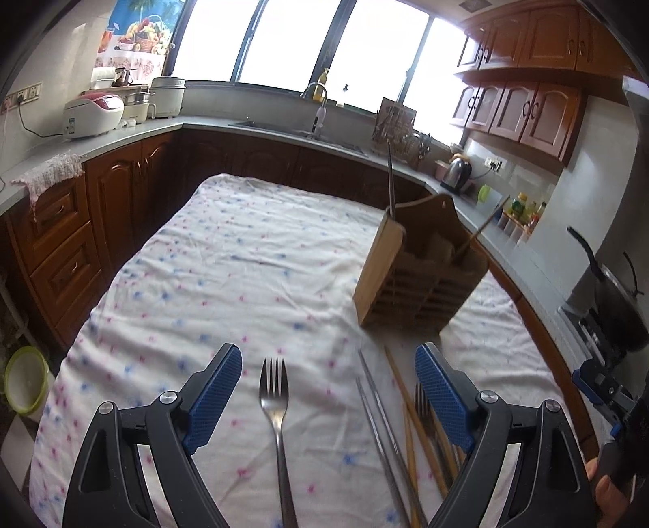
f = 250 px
At which pixel can you see a wooden utensil holder, and how far away, in cm?
420,272, 28 cm

Any metal fork in view? (Y/N)
Y.

What's the camera depth reading for the cloth-covered table near 227,260? No need to be exact.
Looks like 34 cm.

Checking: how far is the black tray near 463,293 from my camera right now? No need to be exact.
No black tray in view, so I can't say.

